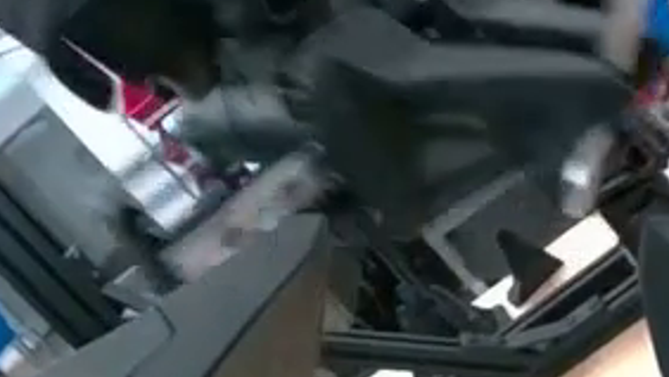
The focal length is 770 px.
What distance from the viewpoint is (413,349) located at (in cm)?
57.1

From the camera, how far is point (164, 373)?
0.210ft

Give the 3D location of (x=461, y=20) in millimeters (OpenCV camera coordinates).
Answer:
(34, -45, 199)

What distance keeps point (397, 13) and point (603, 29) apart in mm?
75

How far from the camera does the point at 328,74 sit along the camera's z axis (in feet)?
0.628

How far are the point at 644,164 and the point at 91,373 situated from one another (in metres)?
0.512

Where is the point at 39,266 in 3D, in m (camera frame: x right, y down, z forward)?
(-0.203, 0.052, 0.561)

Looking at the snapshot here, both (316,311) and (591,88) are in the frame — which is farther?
(591,88)

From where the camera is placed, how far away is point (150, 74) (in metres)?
0.271

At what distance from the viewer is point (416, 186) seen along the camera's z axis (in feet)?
0.657

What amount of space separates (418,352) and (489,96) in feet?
1.395

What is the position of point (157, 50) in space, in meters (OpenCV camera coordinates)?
(-0.060, -0.048, 0.267)

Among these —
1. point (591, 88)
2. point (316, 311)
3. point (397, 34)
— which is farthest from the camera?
point (397, 34)

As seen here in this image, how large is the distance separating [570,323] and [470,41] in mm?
411

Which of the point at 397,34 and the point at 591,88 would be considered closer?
the point at 591,88

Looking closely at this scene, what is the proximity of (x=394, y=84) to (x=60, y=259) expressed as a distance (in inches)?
17.33

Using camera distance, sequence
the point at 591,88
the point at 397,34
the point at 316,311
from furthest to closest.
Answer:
1. the point at 397,34
2. the point at 591,88
3. the point at 316,311

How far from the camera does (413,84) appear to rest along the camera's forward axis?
0.586ft

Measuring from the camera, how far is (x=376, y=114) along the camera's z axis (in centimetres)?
19.3

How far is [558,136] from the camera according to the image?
16.9 cm

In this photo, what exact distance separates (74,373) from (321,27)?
0.161 m

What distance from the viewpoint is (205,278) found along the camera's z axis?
0.084 m
